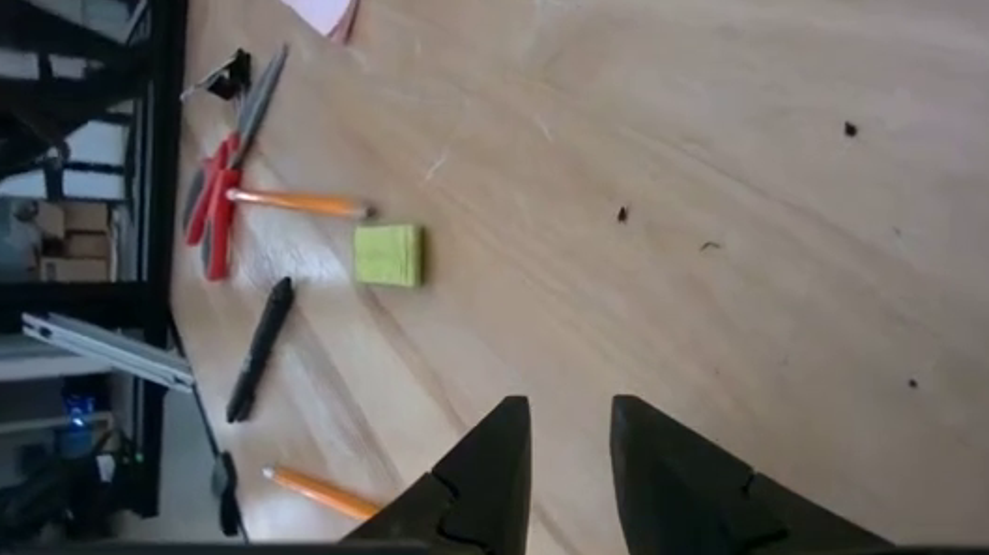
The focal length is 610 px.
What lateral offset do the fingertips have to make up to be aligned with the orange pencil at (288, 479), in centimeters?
left: 12.1 cm
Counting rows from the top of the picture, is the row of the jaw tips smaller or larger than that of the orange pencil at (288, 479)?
smaller
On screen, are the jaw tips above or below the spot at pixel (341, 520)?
above
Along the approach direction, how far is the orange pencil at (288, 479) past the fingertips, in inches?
6.2 in
